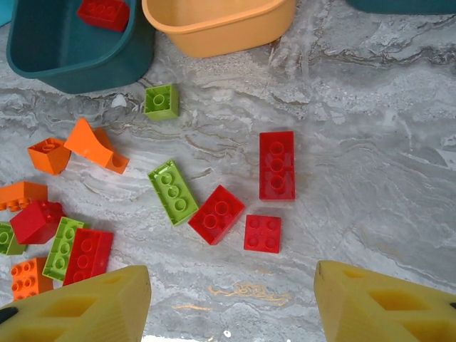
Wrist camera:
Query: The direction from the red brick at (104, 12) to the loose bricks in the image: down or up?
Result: down
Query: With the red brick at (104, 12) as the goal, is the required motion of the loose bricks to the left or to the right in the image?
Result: left
